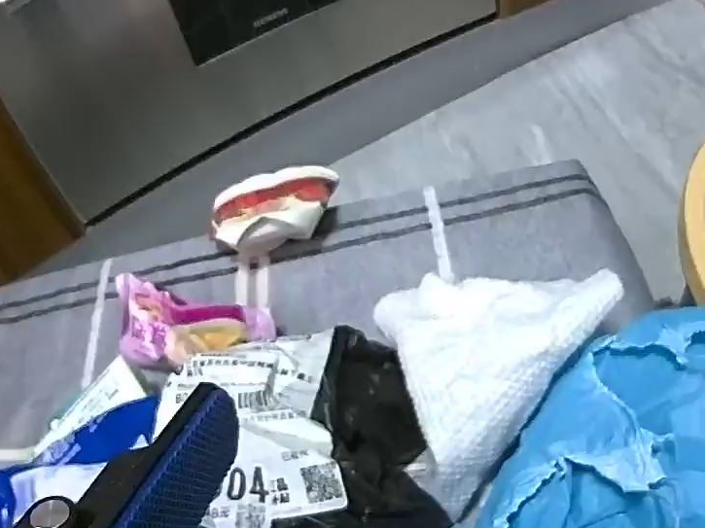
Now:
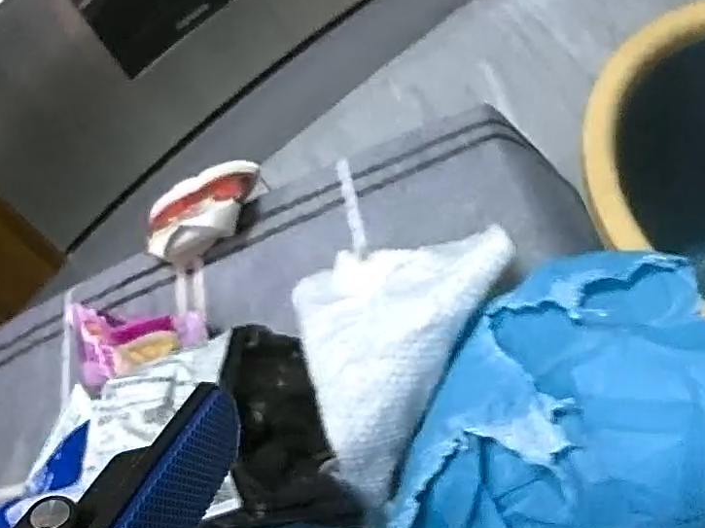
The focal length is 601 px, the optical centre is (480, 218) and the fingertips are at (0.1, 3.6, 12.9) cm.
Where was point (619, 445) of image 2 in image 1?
[704, 485]
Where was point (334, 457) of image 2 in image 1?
[432, 470]
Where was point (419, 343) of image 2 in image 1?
[532, 369]
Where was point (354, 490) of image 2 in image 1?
[438, 507]
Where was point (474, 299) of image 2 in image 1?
[583, 336]
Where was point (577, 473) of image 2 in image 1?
[662, 508]
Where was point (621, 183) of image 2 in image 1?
out of view
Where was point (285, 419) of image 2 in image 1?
[370, 428]
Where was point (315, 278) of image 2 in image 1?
[403, 295]
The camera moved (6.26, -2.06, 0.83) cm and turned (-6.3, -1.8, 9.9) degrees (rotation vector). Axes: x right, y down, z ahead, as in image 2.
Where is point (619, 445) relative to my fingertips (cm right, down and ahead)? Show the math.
Same point in image 1: (704, 485)
Lens distortion: too large to triangulate
Depth ≈ 22.0 cm
Right of the camera ≈ 5.5 cm
Down from the camera ≈ 9.0 cm
Offset = (right, down, depth) − fingertips = (5.5, 9.0, 22.0) − (0.1, 3.6, 12.9) = (5.4, 5.4, 9.1) cm
Between the fingers? no
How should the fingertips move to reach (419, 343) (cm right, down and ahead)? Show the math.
Same point in image 1: (532, 369)
Lens distortion: small
Corrected for the turn = (532, 369) rotated by (6.3, 1.8, -9.9) degrees = (569, 289)
Parallax in x = 569 − 419 = 150 px
Pixels from centre = 569 − 480 = 89 px
Depth = (focal length × move right − pixels from centre × move ahead) / parallax = (601 × 6.26 − 89 × 0.83) / 150 = (3762.26 − 73.87) / 150 = 3688.39 / 150 = 24.6 cm
Right of the camera = (x − centre x) × depth / focal length = (419 − 480) × 24.6 / 601 = -2.5 cm
Down from the camera = (y − centre y) × depth / focal length = (343 − 218) × 24.6 / 601 = 5.1 cm
Offset = (right, down, depth) − fingertips = (-2.5, 5.1, 24.6) − (0.1, 3.6, 12.9) = (-2.6, 1.5, 11.7) cm
Between the fingers? no
